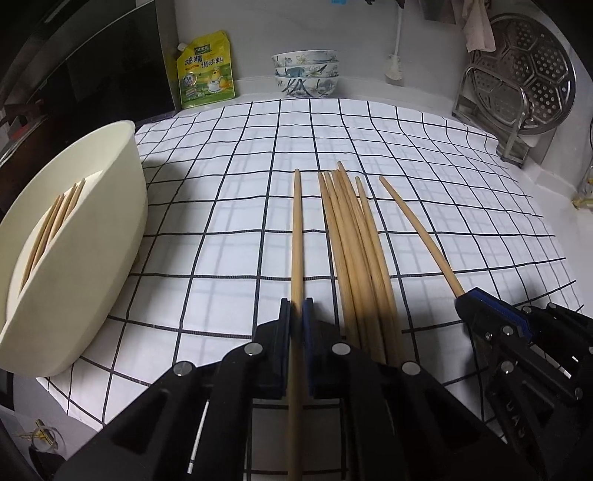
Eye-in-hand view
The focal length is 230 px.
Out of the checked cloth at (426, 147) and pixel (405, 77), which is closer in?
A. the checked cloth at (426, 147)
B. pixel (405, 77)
A. the checked cloth at (426, 147)
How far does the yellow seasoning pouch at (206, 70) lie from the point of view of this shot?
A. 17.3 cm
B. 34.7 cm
B. 34.7 cm
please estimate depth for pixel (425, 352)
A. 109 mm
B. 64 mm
A. 109 mm
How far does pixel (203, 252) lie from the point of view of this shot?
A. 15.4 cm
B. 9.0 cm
A. 15.4 cm
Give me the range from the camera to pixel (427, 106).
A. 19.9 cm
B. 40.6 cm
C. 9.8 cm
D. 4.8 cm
B. 40.6 cm
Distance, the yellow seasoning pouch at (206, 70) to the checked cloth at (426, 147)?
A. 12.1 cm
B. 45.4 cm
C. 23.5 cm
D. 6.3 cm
B. 45.4 cm
